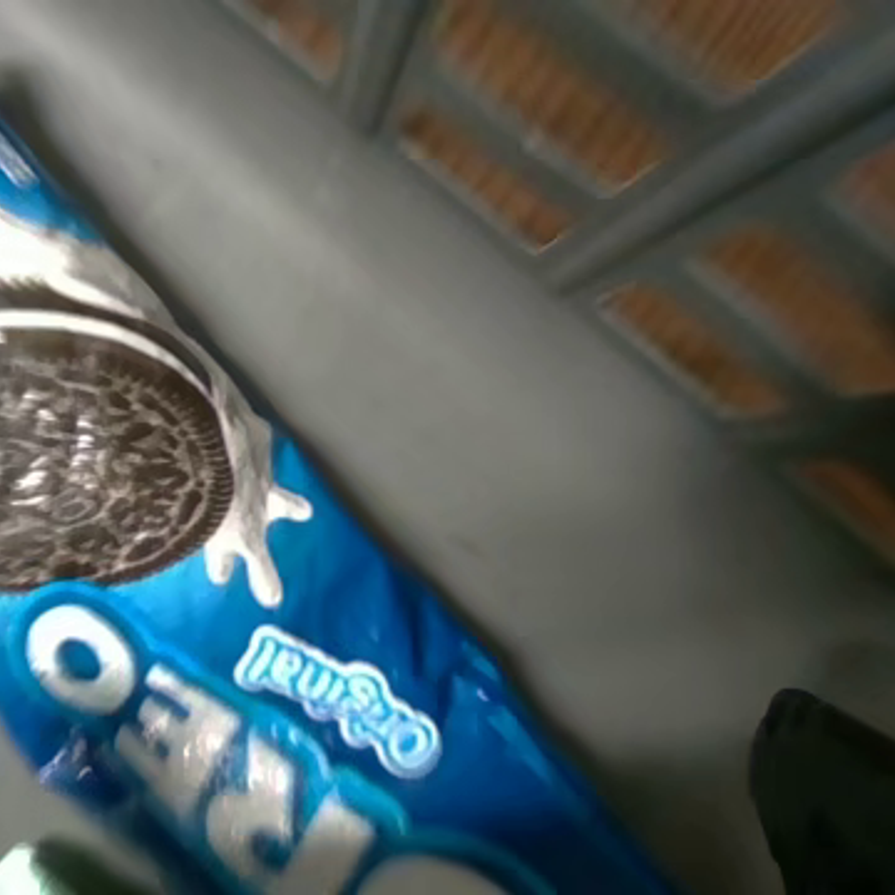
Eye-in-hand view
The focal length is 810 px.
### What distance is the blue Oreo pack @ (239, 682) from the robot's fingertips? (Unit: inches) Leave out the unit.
0.7

